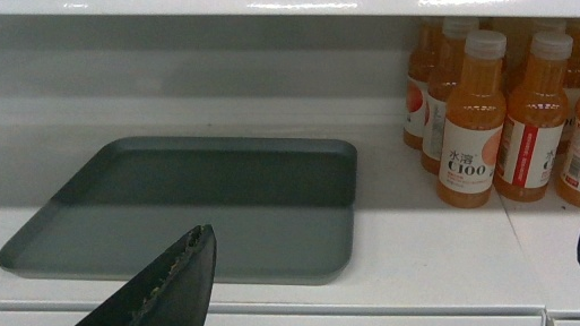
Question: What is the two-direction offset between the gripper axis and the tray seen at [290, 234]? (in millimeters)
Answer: Left: 81 millimeters / down: 260 millimeters.

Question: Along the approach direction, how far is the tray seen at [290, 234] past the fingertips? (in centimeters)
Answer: 28.3 centimeters.

